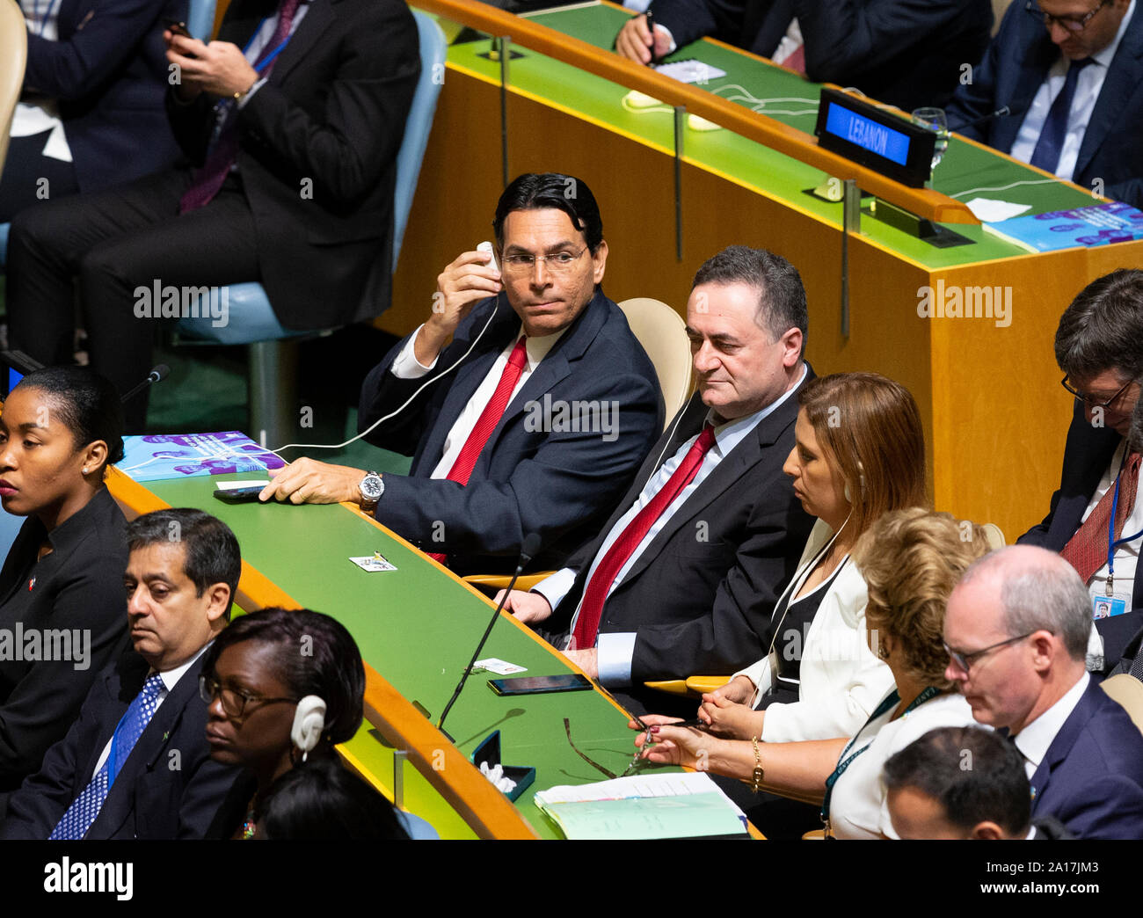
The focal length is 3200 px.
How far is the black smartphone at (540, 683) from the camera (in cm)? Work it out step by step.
Edge pixels: (491, 688), (590, 681)
True span across the view ≈ 15.5 cm
Span in the image = √((590 - 491)² + (688 - 681)²) = 99 px
Distance = focal length · true span / span in the image = 3200 · 15.5 / 99 = 501.0 cm
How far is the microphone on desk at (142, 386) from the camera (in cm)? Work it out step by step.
Edge pixels: (120, 399), (168, 367)
True span across the view ≈ 11.6 cm
Span in the image = √((168 - 120)² + (399 - 367)²) = 58 px
Distance = focal length · true span / span in the image = 3200 · 11.6 / 58 = 640.0 cm
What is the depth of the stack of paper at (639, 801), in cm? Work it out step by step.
Edge pixels: (543, 810), (734, 802)
True span across the view ≈ 25.1 cm
Span in the image = √((734 - 543)² + (810 - 802)²) = 191 px
Distance = focal length · true span / span in the image = 3200 · 25.1 / 191 = 420.5 cm
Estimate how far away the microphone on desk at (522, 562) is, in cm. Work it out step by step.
Edge pixels: (537, 533), (442, 731)
True span across the view ≈ 34.3 cm
Span in the image = √((537 - 442)² + (731 - 533)²) = 220 px
Distance = focal length · true span / span in the image = 3200 · 34.3 / 220 = 498.9 cm
